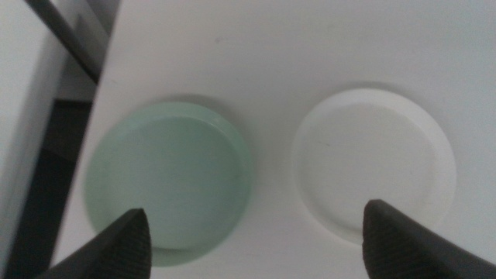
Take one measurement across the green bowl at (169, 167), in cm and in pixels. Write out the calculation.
Real size ≈ 18.1 cm
Edges: (102, 140), (237, 219)
Size in pixels = √((237 − 102)² + (219 − 140)²) = 156 px
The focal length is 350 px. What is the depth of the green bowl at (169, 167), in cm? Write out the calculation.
Depth = focal length × real size ÷ size in pixels = 350 × 18.1 ÷ 156 = 40.6 cm
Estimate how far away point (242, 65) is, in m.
0.456
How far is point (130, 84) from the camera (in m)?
0.445
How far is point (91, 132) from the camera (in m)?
0.425
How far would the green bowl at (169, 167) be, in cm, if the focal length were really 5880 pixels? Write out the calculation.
Depth = focal length × real size ÷ size in pixels = 5880 × 18.1 ÷ 156 = 682.2 cm
